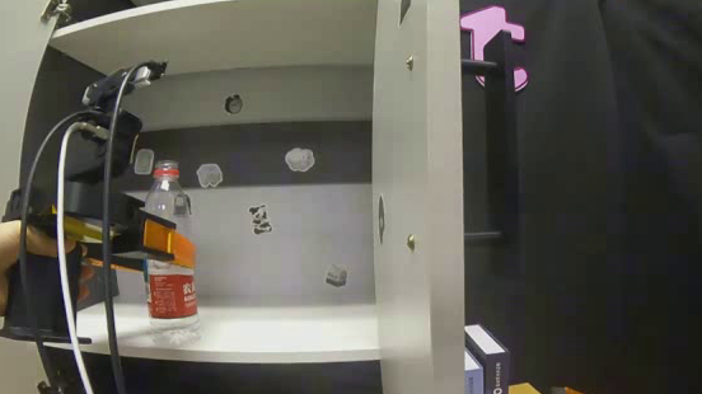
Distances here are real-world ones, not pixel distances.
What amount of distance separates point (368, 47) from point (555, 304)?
0.780 m

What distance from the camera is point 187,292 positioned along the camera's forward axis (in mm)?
411

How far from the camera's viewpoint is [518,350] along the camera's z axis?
86.5 cm

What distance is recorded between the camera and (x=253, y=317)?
0.546 meters

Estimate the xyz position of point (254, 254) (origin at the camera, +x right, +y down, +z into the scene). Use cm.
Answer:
(-16.9, 10.9, 68.8)

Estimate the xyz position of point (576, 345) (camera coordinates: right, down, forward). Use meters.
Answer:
(0.564, 0.429, 0.853)

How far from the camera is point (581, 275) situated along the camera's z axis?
2.835 ft

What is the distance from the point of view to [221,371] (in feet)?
2.168

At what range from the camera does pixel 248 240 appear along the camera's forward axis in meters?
0.689

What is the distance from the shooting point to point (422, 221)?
16.8cm

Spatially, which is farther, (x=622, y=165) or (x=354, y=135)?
(x=622, y=165)

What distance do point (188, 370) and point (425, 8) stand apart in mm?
750

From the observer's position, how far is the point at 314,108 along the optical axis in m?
0.700

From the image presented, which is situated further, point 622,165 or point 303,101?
point 622,165

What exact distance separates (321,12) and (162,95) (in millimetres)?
376

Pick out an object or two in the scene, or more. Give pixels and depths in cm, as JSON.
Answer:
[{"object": "cabinet", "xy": [229, 27], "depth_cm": 51.8}]

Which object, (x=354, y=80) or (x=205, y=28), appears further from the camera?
(x=354, y=80)

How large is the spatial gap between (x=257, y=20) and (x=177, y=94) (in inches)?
10.74
